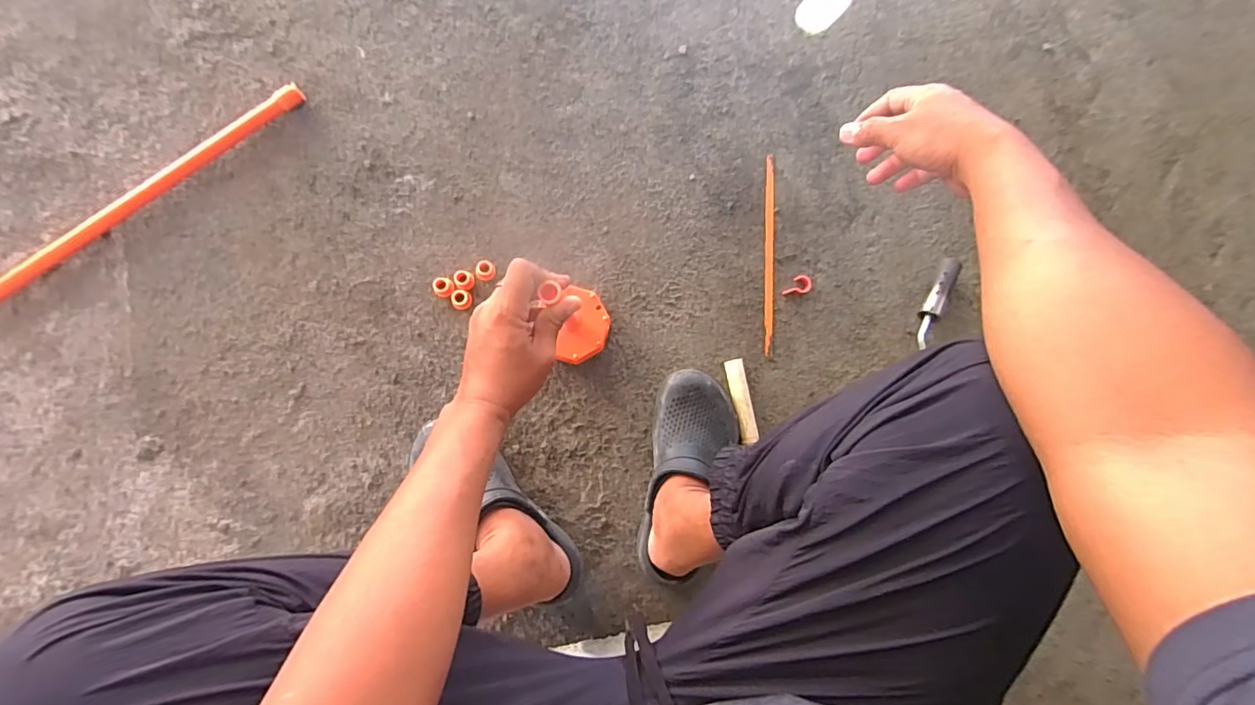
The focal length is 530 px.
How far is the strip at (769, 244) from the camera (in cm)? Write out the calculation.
Edges: (771, 154), (768, 356)
Physical size ≈ 30.3 cm
Size in pixels = √((771 - 768)² + (356 - 154)²) = 202 px
Distance from the camera = focal length × physical size / size in pixels = 530 × 30.3 / 202 = 79.5 cm
